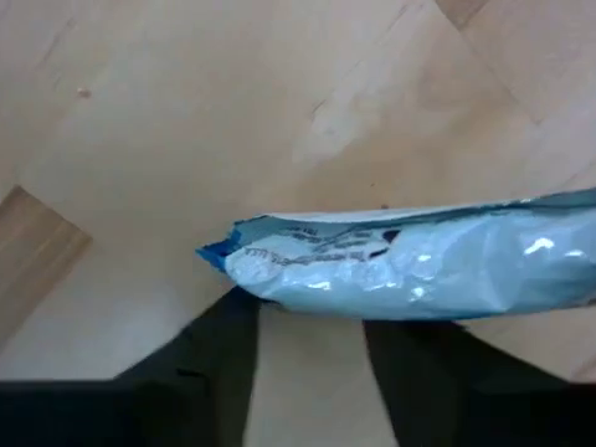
> Could you tell me how far to the left or right the blue-and-white bar near (x=435, y=260) is from the fingers?
1.7 cm to the right
